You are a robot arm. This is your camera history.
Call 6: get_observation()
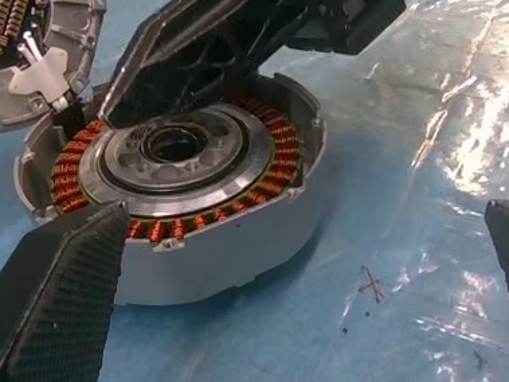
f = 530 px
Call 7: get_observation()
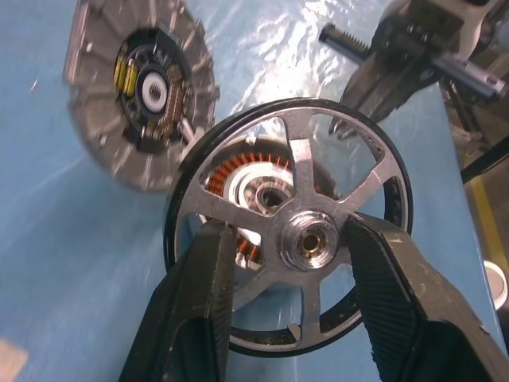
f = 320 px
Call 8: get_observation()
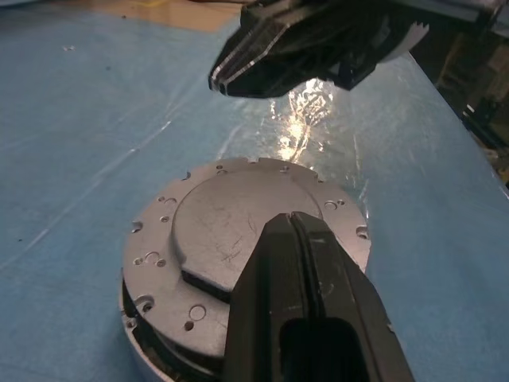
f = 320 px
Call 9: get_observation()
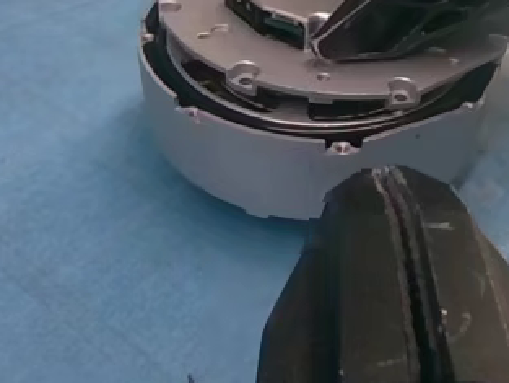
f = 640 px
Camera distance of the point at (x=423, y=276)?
Somewhere near 6.9 cm.

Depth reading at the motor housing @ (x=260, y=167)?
Estimated at 13.7 cm.

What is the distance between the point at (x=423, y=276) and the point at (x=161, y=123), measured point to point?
About 9.3 cm, straight-line.

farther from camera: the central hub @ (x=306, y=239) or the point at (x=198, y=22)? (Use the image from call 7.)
The point at (x=198, y=22) is the farther one.

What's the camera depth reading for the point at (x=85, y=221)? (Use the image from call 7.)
It's roughly 17.0 cm from the lens.

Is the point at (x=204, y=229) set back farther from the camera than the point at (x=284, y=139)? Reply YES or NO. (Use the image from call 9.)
YES

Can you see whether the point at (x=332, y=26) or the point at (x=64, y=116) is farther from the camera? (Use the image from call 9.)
It would be the point at (x=64, y=116).

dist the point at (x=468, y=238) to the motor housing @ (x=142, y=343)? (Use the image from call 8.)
Approximately 19.8 cm.

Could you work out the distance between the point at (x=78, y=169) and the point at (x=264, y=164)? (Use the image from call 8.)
13.2 cm or so.

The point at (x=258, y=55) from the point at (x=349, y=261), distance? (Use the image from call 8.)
Roughly 6.9 cm in a straight line.

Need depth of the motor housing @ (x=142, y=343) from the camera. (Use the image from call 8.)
Its depth is about 9.7 cm.

